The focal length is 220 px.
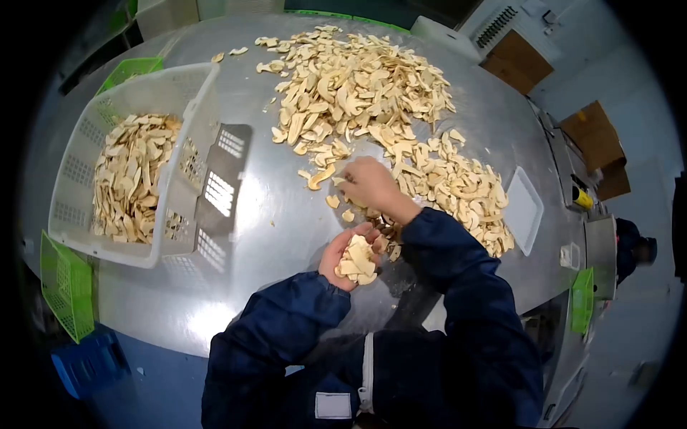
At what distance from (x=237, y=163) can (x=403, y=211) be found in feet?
1.117

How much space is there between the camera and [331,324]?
1.087 feet

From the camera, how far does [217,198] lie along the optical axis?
374mm

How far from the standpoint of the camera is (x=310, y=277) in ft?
1.115

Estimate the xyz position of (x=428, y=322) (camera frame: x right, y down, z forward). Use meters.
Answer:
(0.163, 0.212, 0.440)

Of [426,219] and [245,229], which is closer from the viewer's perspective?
[426,219]

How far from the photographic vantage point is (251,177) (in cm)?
40.0

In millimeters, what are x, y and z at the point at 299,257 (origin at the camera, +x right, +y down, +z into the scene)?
(-103, 56, 399)

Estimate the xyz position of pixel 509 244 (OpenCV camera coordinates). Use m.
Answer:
(0.471, 0.052, 0.552)

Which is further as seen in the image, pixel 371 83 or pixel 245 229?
pixel 371 83

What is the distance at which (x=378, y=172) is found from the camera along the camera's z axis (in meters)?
0.368

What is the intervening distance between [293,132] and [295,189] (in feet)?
0.412

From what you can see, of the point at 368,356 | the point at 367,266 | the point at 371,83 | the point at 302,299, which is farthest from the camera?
the point at 371,83

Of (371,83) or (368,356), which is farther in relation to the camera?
(371,83)

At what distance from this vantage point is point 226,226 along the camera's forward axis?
37.2cm

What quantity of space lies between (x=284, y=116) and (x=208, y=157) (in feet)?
0.618

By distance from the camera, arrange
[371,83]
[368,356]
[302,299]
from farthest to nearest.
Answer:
1. [371,83]
2. [302,299]
3. [368,356]

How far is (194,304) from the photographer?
1.100ft

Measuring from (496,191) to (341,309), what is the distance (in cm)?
51.3

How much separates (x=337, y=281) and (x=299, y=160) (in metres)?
0.250

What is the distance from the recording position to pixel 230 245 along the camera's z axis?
0.368 meters

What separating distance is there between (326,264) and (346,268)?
34 mm

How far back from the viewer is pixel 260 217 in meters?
0.391
